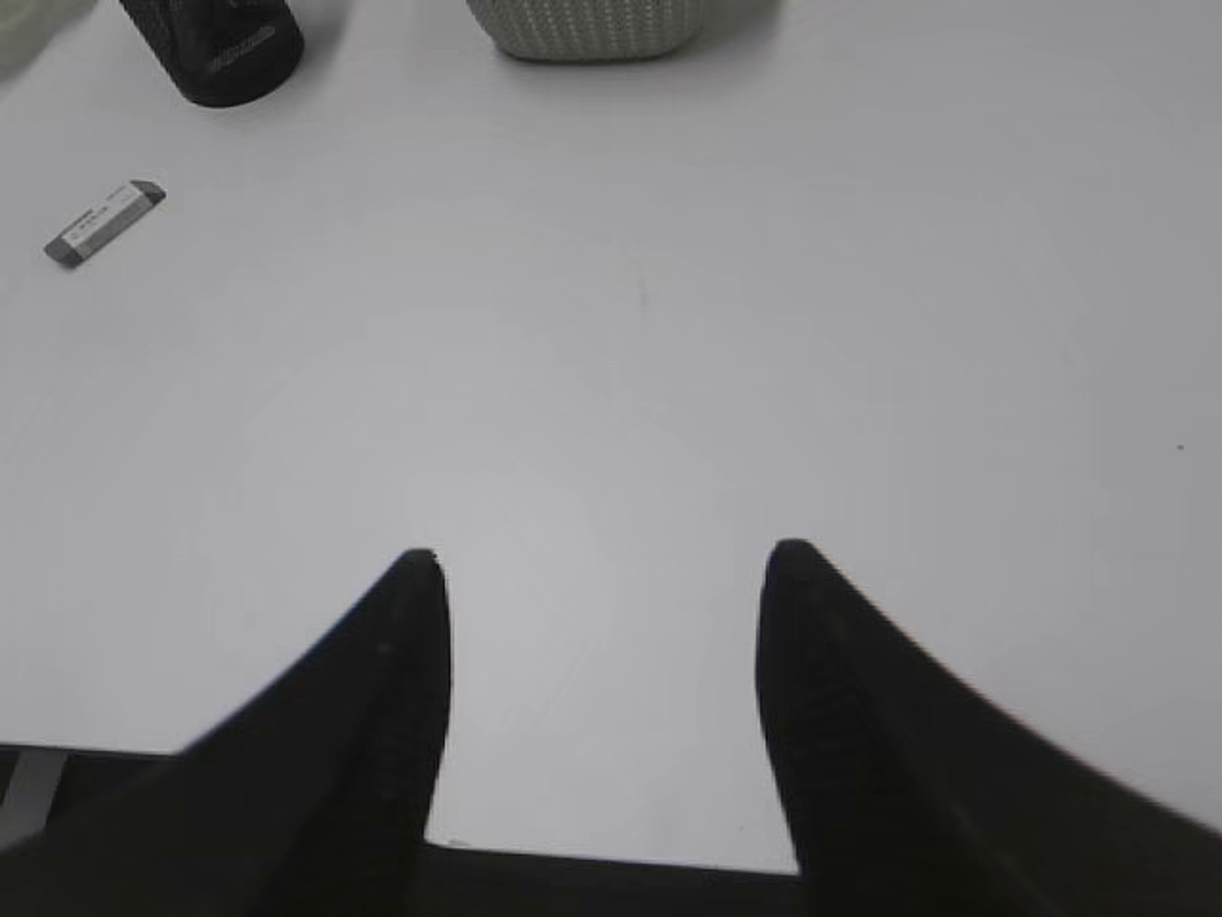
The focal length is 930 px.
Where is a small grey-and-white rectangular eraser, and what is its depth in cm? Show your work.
Location: (104, 220)
Endpoints: (56, 259), (154, 183)
Size in the image = sqrt((154 - 56)^2 + (259 - 183)^2) = 124 px
Real size ≈ 6.3 cm
Distance = focal length * real size / size in the image = 930 * 6.3 / 124 = 47.2 cm
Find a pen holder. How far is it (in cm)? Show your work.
Location: (596, 39)
Endpoints: (487, 31), (695, 31)
Size in the image = 695 - 487 = 208 px
Real size ≈ 11.0 cm
Distance = focal length * real size / size in the image = 930 * 11.0 / 208 = 49.2 cm
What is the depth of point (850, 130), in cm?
45.8
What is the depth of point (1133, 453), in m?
0.36
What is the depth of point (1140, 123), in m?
0.44
